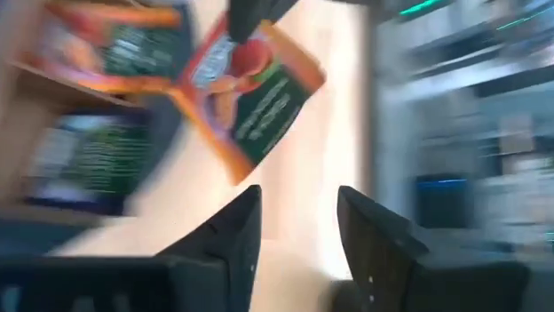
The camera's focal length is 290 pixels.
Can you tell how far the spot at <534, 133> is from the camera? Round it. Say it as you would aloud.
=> nine feet
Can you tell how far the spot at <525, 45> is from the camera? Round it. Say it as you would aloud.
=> nine feet
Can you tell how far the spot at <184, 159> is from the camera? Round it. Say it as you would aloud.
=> one foot
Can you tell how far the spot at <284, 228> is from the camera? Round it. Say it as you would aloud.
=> one foot
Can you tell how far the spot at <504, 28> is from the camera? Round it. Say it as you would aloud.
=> nine feet
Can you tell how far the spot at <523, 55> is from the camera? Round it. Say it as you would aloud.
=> nine feet
